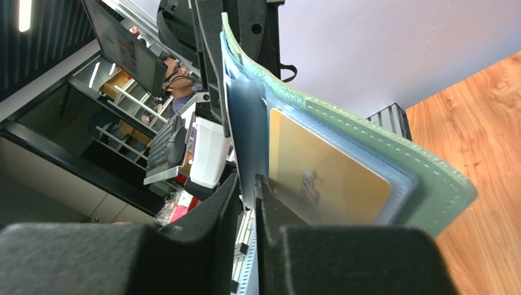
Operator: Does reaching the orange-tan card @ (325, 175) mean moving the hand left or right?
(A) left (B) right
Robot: (B) right
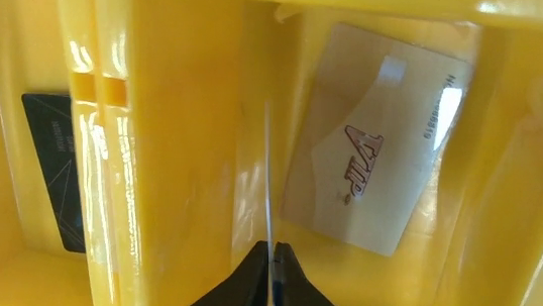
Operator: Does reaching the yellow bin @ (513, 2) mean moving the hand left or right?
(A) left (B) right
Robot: (B) right
